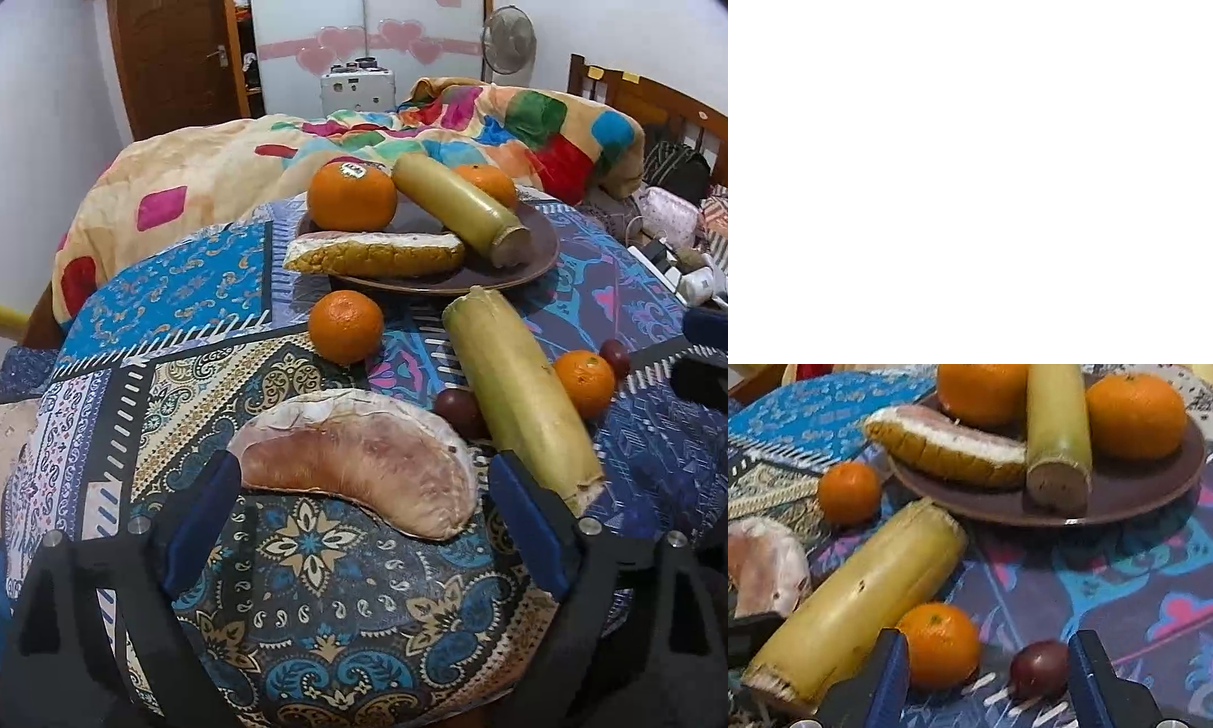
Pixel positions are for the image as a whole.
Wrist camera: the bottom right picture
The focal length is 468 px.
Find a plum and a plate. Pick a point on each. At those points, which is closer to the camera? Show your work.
Plum: at (1038, 669), depth: about 16.1 cm
Plate: at (1147, 499), depth: about 22.2 cm
Comparison: 16.1 < 22.2
Closer: plum
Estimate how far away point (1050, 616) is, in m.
0.196
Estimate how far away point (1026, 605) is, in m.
0.201
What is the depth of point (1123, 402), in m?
0.244
